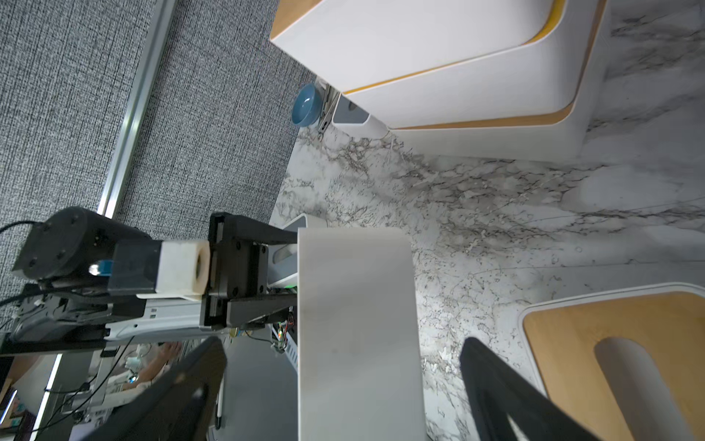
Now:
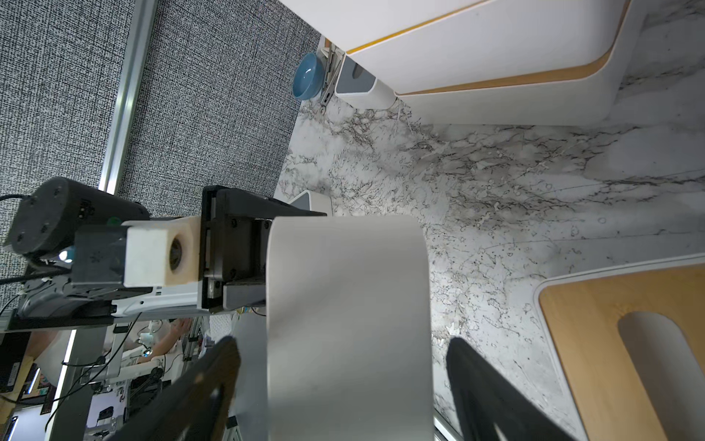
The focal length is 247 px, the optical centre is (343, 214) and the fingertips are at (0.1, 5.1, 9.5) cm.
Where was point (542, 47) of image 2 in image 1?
[513, 98]
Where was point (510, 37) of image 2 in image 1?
[484, 89]
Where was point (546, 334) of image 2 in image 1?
[530, 359]
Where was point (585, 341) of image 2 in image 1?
[566, 365]
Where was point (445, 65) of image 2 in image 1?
[430, 108]
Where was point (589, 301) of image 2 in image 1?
[568, 326]
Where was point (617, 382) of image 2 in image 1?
[596, 405]
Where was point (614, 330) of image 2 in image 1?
[591, 355]
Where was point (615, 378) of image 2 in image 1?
[594, 401]
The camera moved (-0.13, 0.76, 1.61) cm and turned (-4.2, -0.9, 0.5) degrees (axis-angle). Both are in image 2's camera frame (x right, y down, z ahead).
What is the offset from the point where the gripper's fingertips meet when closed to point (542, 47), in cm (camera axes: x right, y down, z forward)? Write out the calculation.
Same point in image 1: (513, 98)
Lens distortion: small, but non-square pixels can throw off triangulation
Depth by eye ≈ 18.5 cm
Right of the camera ≈ 15.0 cm
Down from the camera ≈ -11.7 cm
Offset = (right, down, depth) - fingertips = (15.0, -11.7, 18.5) - (0.1, 5.1, 9.5) = (14.9, -16.8, 9.0) cm
Between the fingers? no
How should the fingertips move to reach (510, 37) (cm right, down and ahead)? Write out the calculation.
Same point in image 1: (484, 89)
Lens distortion: small, but non-square pixels can throw off triangulation
Depth by eye ≈ 18.4 cm
Right of the camera ≈ 12.5 cm
Down from the camera ≈ -12.3 cm
Offset = (right, down, depth) - fingertips = (12.5, -12.3, 18.4) - (0.1, 5.1, 9.5) = (12.4, -17.4, 8.9) cm
Between the fingers? no
